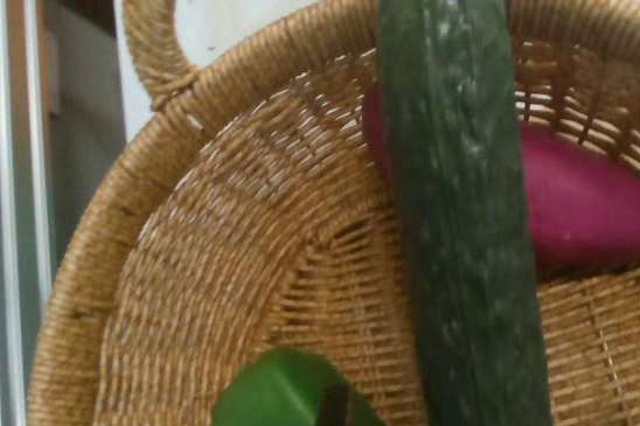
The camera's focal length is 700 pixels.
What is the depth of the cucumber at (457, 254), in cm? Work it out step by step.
Real size ≈ 3.3 cm
Edge pixels: (410, 260), (531, 247)
Size in the image = sqrt((531 - 410)^2 + (260 - 247)^2) = 122 px
Distance = focal length * real size / size in the image = 700 * 3.3 / 122 = 18.9 cm
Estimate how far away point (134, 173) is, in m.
0.244
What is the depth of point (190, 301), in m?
0.281
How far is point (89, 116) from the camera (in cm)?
67.1
